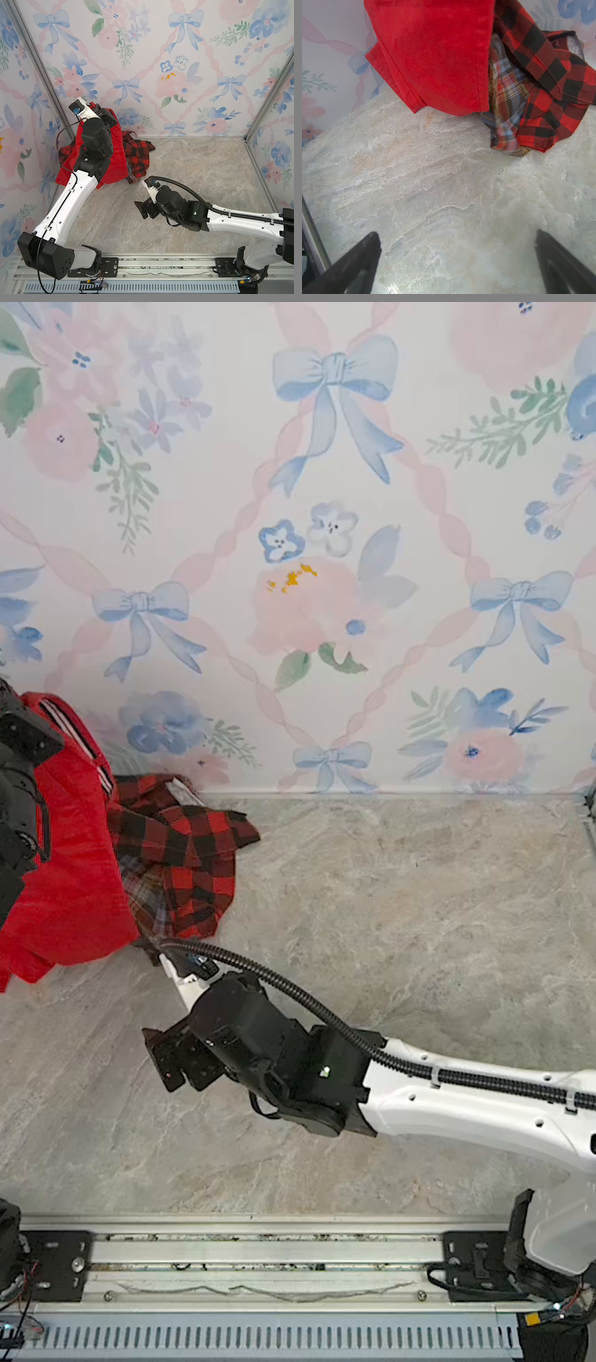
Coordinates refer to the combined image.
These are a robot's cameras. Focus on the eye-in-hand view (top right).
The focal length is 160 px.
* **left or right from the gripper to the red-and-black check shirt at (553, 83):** right
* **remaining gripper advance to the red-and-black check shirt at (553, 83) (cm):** 30.0
